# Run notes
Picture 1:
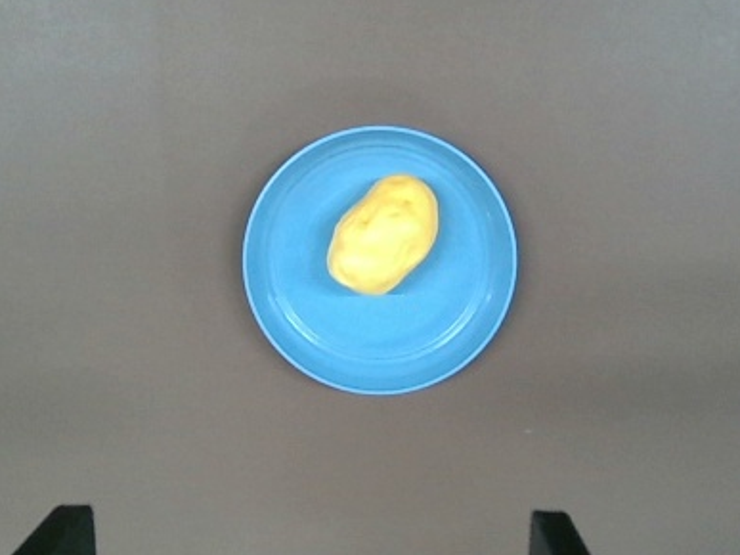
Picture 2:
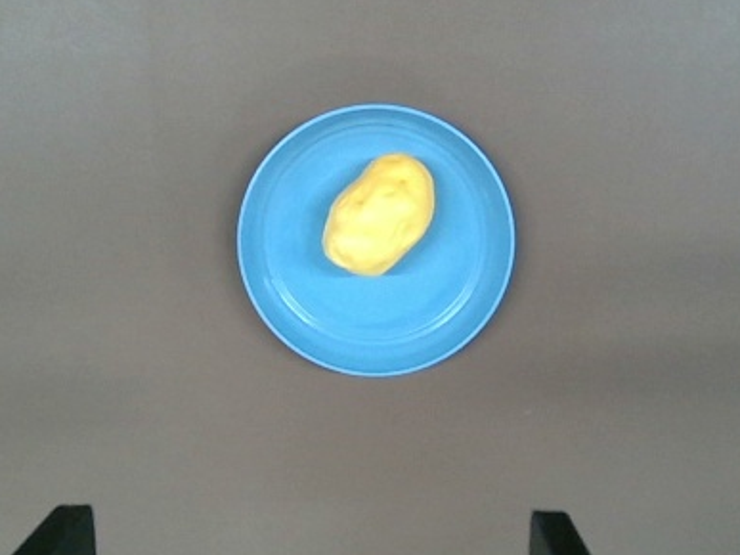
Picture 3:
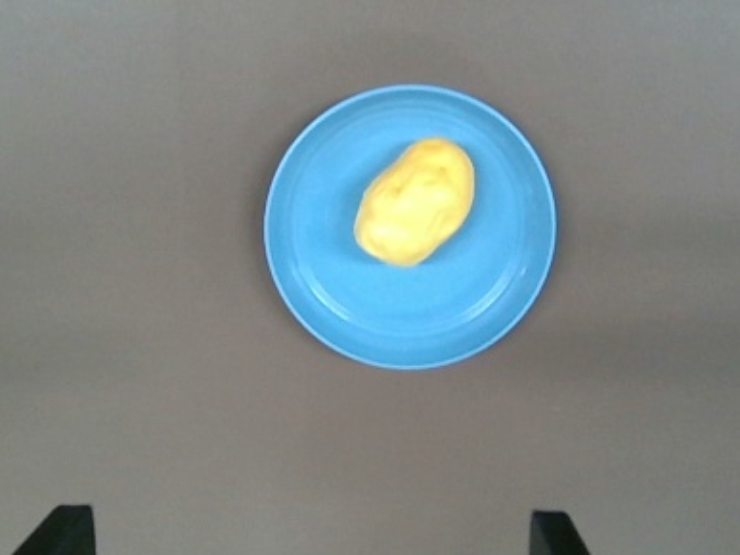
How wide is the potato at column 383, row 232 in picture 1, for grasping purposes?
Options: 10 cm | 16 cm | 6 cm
6 cm
